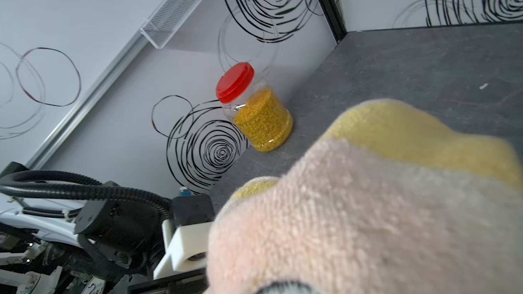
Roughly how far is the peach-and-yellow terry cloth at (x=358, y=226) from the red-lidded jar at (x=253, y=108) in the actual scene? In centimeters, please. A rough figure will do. ~56 centimeters
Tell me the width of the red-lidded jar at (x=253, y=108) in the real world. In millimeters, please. ~123 millimeters
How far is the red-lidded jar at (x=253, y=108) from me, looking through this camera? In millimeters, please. ~584 millimeters
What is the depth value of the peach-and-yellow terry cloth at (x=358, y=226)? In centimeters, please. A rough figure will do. ~5 centimeters
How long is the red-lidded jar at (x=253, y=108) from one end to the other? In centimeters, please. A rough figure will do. ~22 centimeters
